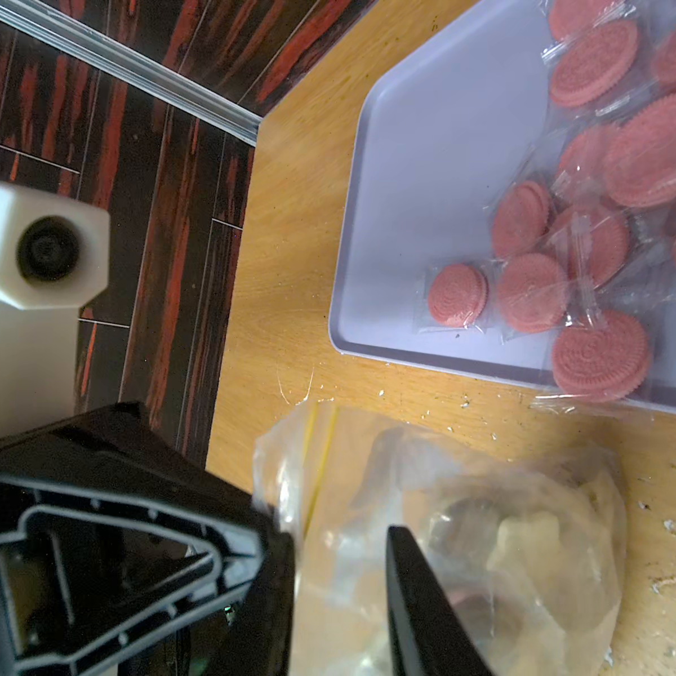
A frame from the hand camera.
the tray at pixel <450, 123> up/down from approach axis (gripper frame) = 95 millimetres up
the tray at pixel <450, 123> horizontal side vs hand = Right
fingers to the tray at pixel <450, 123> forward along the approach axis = 292 millimetres
